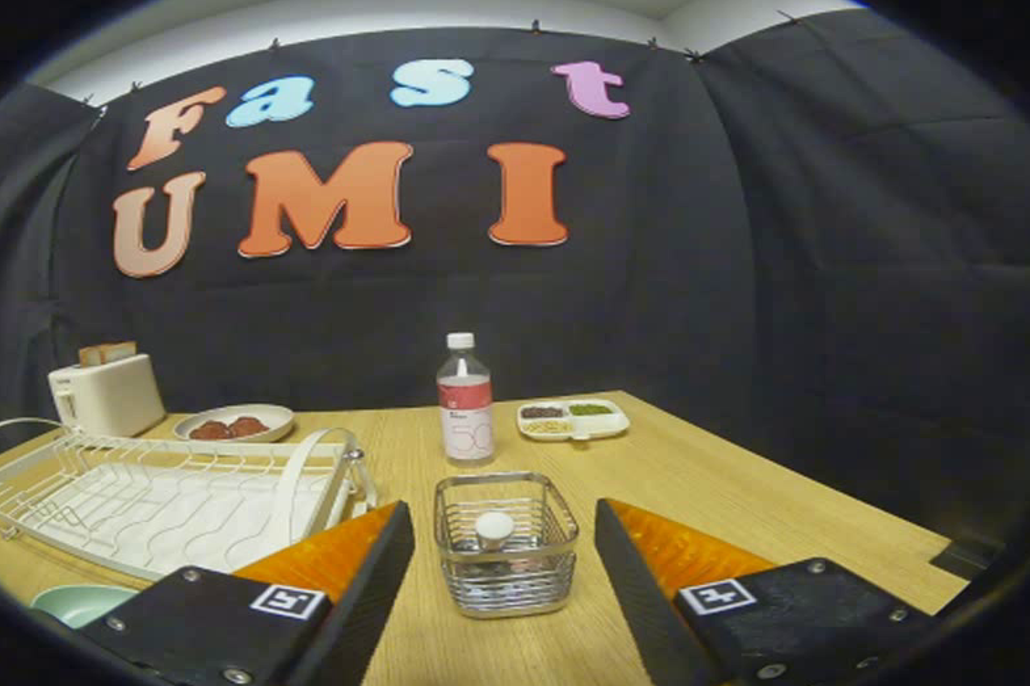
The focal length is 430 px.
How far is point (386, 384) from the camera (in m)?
0.775
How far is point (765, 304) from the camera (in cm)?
80.9
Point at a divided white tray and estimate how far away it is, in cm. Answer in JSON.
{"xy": [572, 417], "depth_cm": 61.2}
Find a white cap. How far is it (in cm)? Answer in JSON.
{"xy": [462, 341], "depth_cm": 46.6}
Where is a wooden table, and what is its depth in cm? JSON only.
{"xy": [558, 672], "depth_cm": 17.3}
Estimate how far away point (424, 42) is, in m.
0.700
